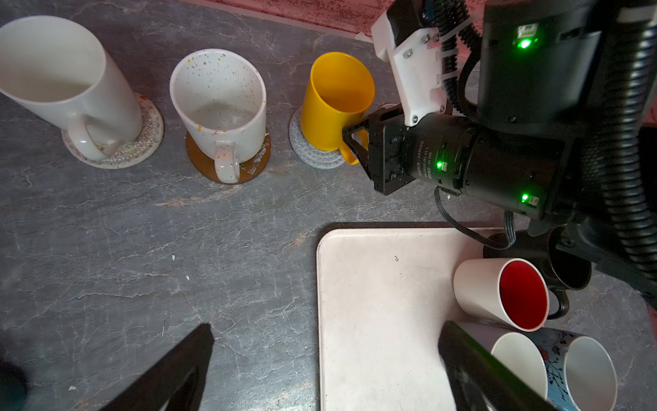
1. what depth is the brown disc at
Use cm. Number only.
31.9
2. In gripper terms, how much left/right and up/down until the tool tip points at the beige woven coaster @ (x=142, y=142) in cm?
23.5 left; 2.0 up
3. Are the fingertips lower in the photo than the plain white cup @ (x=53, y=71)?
yes
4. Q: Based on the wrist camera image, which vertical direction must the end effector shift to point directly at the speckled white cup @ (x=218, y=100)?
up
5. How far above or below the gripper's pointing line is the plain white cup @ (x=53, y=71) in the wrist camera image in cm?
9.4 up
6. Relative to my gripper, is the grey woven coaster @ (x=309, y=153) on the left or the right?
left
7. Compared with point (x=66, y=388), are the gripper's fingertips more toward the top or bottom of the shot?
top
